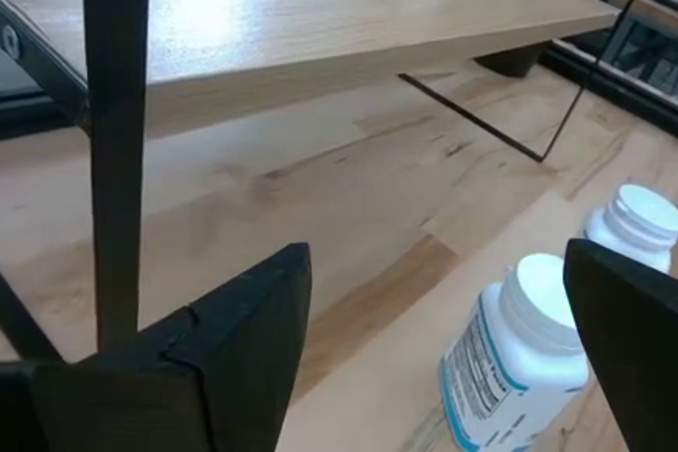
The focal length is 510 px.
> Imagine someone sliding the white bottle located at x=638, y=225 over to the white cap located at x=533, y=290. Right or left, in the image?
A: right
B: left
B
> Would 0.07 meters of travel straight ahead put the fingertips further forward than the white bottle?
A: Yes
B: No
B
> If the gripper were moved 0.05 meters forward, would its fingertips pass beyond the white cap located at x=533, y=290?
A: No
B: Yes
A
